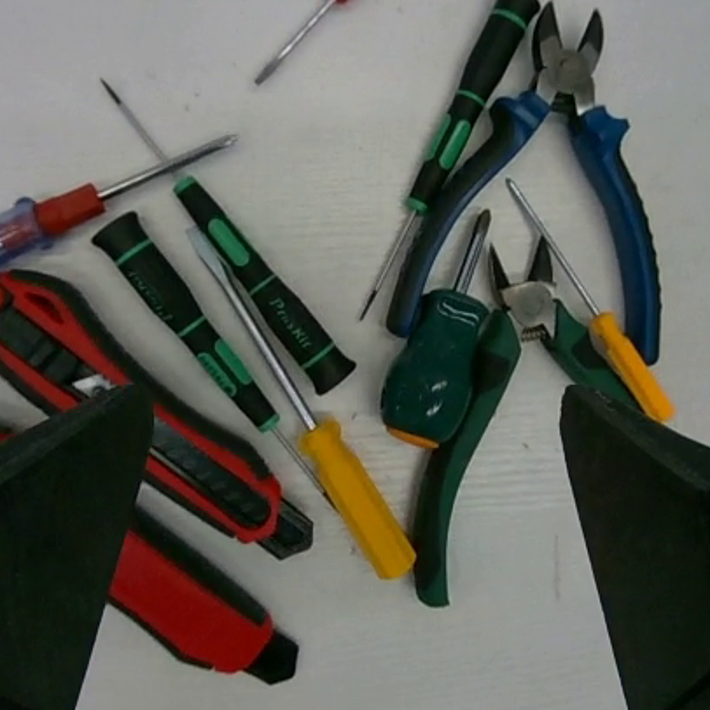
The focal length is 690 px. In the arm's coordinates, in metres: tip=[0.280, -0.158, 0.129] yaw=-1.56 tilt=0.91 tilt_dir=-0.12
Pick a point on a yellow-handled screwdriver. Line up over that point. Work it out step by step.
Yellow-handled screwdriver: at (357, 497)
Going straight down, the gripper lands at: (315, 370)
Error right in the image ≈ 0.016 m
Error up in the image ≈ -0.050 m
Image right, in the arm's axes = (cos(yaw), sin(yaw)) = (cos(-1.56), sin(-1.56)) = (0.011, -1.000)
Image up, in the arm's axes = (-sin(yaw), cos(yaw)) = (1.000, 0.011)
Move = error right × image right + error up × image up = 0.016 × (0.011, -1.000) + (-0.050) × (1.000, 0.011) = (-0.050, -0.017) m
Target = tip + move = (0.280, -0.158) + (-0.050, -0.017) = (0.230, -0.175) m
Distance to move = √((-0.050)² + (-0.017)²) = 0.053 m
Already lined up (within 0.02 m)? 0.053 ≥ 0.02, so no
